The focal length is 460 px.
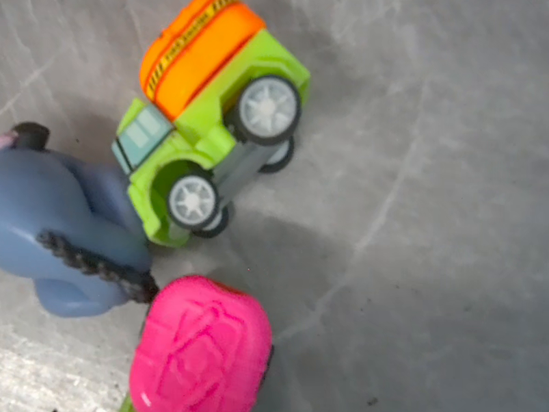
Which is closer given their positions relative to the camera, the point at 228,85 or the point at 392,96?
the point at 228,85

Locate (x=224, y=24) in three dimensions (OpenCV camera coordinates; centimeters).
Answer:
(-1.1, -3.6, 9.8)

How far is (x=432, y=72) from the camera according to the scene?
0.408 feet

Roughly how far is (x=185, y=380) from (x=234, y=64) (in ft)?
0.199

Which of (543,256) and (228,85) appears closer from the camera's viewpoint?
(228,85)

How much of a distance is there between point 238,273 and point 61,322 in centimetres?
5.0

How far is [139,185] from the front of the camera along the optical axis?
0.092 metres

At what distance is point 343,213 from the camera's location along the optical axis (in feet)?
0.398

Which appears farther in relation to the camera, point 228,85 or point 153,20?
point 153,20

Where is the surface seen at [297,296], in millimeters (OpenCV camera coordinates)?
(5, 22, 119)

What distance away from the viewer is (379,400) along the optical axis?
0.389 feet

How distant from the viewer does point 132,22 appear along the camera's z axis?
0.402 feet

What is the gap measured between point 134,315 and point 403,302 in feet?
0.226

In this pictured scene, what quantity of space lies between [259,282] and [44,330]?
6.0 cm

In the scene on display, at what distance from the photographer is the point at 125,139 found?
0.096 metres

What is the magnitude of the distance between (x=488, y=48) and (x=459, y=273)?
5.2 centimetres

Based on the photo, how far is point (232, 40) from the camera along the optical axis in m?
0.098

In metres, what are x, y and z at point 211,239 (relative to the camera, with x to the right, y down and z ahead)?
(-0.017, 0.008, 0.119)

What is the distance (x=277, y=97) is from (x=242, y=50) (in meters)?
0.015

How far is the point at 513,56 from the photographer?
12.6 centimetres

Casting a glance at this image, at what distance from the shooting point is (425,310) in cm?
12.1
